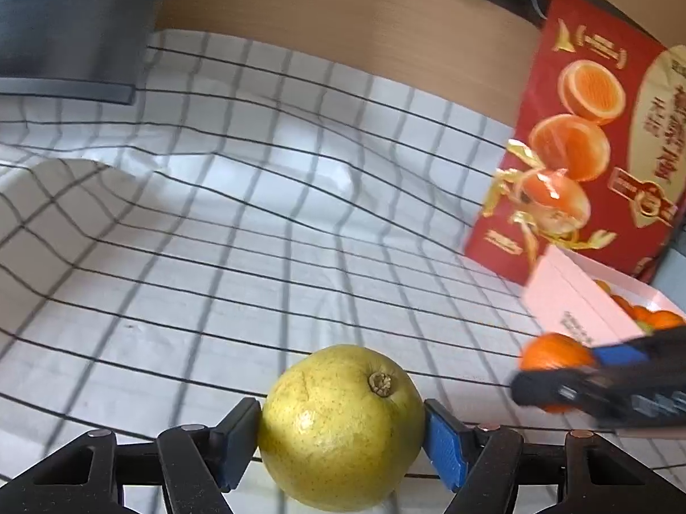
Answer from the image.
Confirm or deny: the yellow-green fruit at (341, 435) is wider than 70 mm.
No.
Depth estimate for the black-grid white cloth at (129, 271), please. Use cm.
25.3 cm.
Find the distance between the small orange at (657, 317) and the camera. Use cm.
33.4 cm.
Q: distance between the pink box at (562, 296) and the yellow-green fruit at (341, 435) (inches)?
12.2 in.
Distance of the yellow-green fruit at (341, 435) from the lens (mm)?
115 mm.
